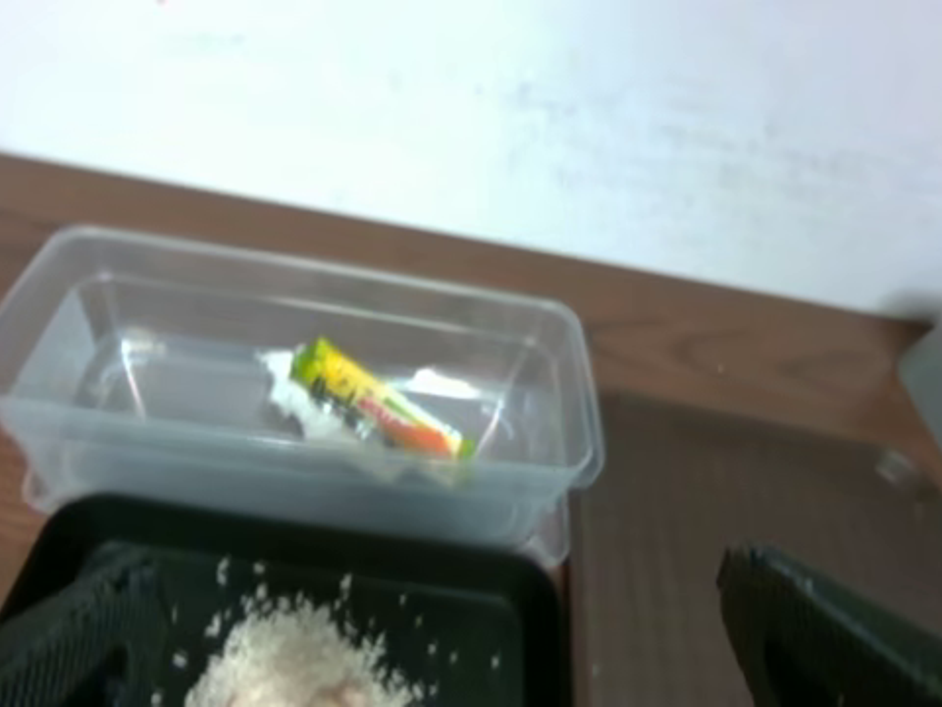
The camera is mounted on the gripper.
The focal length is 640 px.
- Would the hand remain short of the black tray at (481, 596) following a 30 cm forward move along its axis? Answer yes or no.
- no
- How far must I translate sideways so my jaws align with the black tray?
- right 2.5 cm
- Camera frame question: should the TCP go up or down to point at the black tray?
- down
